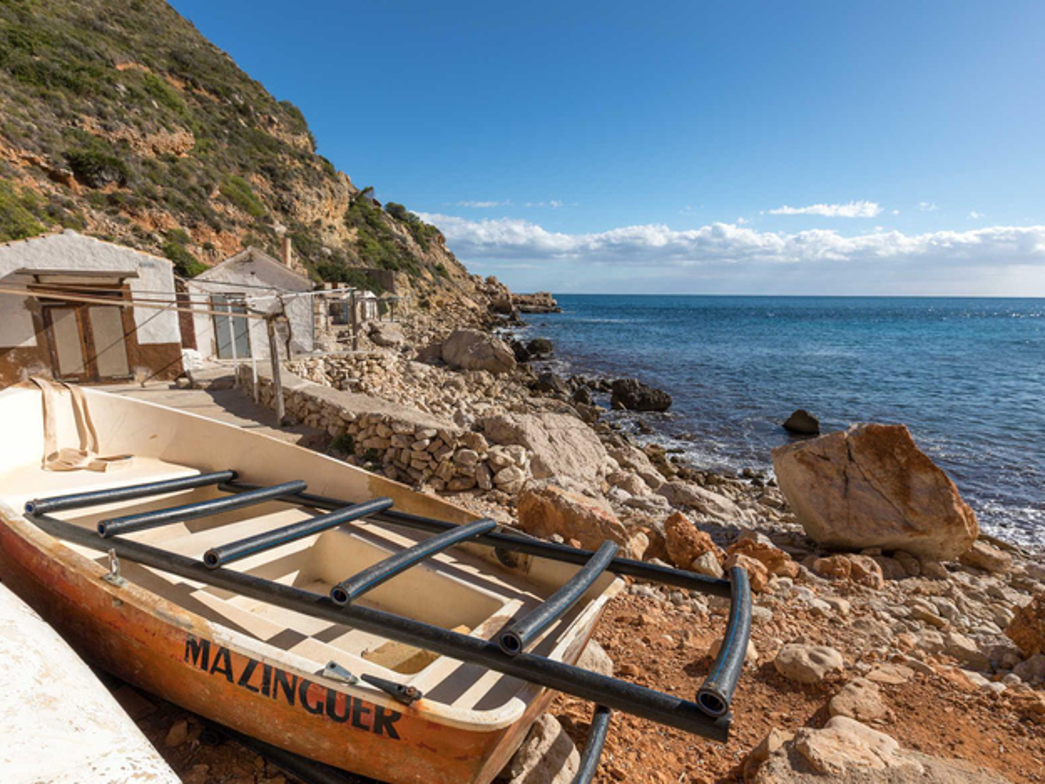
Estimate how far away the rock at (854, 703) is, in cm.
331.2
